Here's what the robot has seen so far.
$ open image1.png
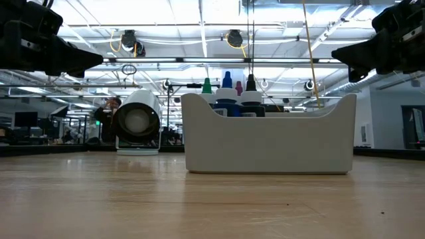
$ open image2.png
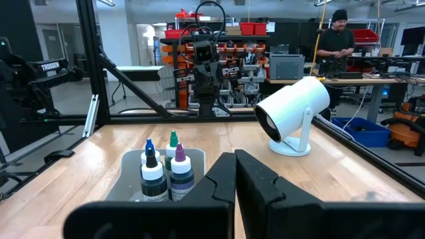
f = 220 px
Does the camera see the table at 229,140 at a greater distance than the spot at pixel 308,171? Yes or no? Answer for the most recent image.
Yes.

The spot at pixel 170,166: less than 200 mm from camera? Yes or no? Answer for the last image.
No.

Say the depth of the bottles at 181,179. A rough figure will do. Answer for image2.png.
285 mm.

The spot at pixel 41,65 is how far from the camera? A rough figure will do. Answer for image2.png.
694 mm.

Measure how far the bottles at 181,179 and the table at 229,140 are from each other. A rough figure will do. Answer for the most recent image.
340 mm.

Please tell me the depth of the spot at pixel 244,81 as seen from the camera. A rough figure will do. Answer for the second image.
2181 mm.

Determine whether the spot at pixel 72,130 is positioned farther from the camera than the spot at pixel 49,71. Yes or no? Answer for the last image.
Yes.

